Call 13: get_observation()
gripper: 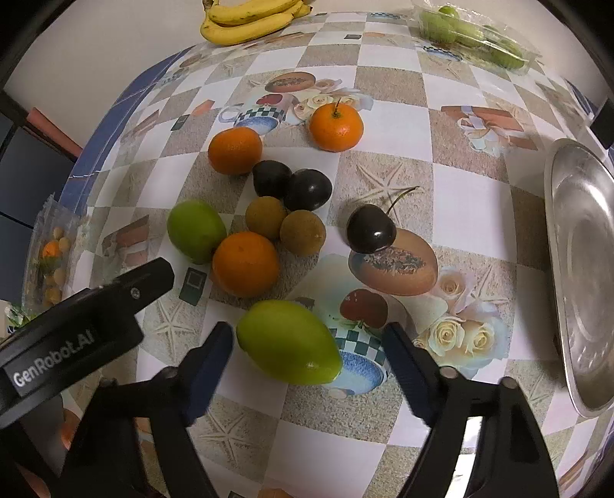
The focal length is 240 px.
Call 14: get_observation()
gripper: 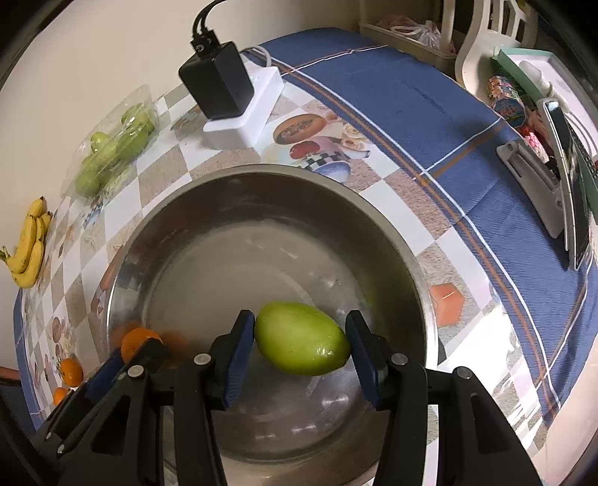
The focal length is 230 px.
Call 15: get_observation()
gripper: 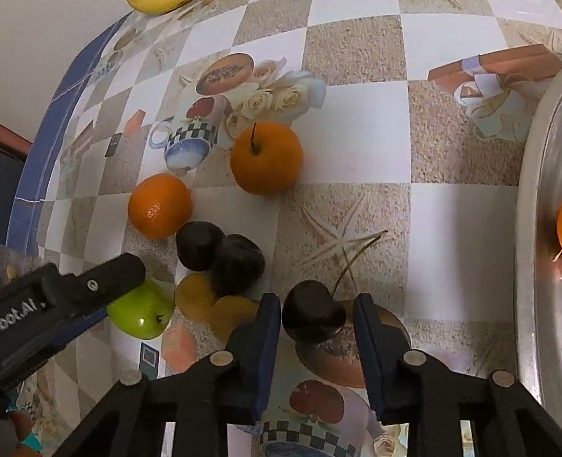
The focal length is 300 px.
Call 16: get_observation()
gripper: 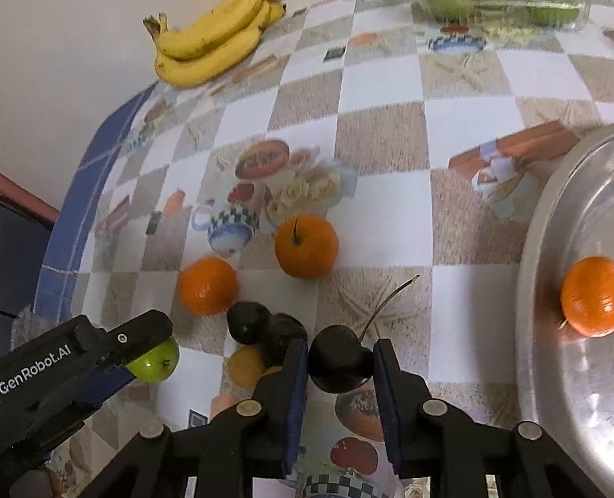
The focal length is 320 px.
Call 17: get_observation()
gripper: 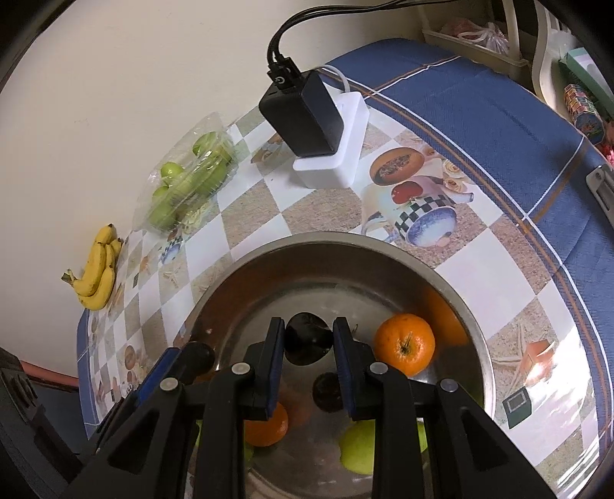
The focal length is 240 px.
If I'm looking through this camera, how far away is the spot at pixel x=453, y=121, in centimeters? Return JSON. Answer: {"estimate_cm": 16.8}
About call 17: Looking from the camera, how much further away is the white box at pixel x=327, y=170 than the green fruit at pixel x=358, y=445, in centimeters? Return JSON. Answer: {"estimate_cm": 8.3}
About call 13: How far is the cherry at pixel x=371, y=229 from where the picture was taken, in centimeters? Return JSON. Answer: {"estimate_cm": 11.7}
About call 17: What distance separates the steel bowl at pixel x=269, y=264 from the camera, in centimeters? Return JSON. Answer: {"estimate_cm": 17.5}
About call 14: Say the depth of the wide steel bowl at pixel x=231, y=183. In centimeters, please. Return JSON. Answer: {"estimate_cm": 14.3}
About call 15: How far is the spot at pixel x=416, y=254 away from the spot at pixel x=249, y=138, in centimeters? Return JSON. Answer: {"estimate_cm": 9.4}
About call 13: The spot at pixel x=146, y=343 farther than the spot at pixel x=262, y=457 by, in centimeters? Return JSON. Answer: {"estimate_cm": 3.9}
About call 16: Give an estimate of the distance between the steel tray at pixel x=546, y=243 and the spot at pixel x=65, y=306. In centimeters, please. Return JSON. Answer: {"estimate_cm": 54.1}
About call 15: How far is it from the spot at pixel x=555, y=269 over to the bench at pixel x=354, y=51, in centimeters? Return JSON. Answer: {"estimate_cm": 16.4}
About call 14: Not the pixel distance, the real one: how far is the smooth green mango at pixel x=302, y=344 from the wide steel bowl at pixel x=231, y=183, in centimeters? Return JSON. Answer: {"estimate_cm": 10.9}
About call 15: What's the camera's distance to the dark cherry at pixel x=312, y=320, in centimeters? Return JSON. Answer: {"estimate_cm": 11.5}
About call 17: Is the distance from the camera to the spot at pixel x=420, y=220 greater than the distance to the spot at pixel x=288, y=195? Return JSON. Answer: {"estimate": false}
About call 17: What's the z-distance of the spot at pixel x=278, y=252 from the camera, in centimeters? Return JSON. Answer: {"estimate_cm": 16.7}
